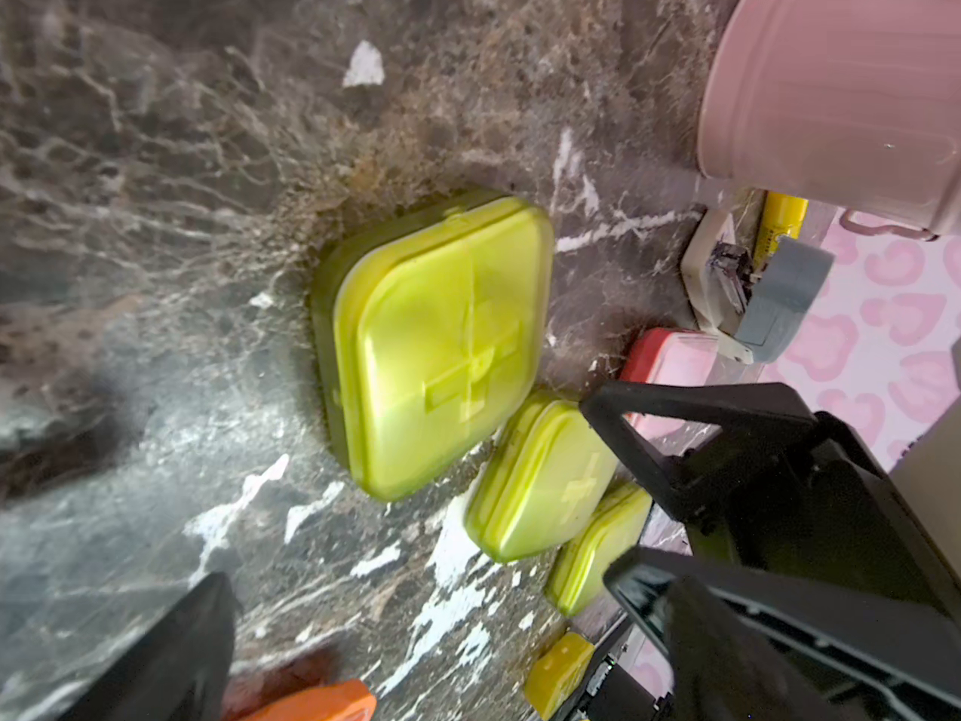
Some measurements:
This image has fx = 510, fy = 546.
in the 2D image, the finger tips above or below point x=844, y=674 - Above
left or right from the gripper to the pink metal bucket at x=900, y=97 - Right
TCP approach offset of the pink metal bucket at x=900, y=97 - 5 in
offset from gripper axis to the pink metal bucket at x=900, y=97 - 7 in to the right, then 3 in up
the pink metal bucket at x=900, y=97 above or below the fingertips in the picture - Above
